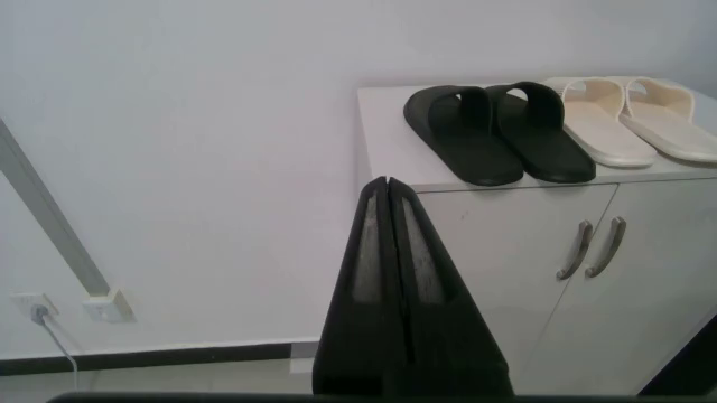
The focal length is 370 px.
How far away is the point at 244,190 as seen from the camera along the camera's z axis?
0.488 m

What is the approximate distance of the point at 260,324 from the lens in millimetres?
649

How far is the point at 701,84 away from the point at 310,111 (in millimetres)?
507

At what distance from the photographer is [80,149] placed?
0.437 meters

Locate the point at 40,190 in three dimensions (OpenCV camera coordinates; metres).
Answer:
(-0.405, -0.018, 0.461)

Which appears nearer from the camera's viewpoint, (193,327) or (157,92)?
(157,92)

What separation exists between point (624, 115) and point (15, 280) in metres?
0.816

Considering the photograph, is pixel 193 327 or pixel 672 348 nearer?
pixel 672 348

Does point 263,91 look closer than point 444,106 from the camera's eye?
No

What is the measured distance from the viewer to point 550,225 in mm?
292

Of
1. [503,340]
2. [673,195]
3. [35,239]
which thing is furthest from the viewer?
[35,239]

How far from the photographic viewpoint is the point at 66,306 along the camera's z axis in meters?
0.586

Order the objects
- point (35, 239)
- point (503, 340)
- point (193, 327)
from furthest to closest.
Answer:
point (193, 327) > point (35, 239) > point (503, 340)

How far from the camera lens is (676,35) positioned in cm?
42.7

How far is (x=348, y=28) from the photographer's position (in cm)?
38.8

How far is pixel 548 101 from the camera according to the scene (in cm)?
31.2

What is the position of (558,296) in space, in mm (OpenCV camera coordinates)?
(196, 89, 352)

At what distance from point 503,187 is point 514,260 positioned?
84mm

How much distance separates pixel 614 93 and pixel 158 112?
472mm

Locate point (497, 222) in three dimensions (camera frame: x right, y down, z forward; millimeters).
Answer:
(109, 13, 283)

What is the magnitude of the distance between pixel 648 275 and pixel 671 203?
0.294 feet

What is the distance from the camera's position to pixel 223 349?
26.42 inches

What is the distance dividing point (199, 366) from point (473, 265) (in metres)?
0.614
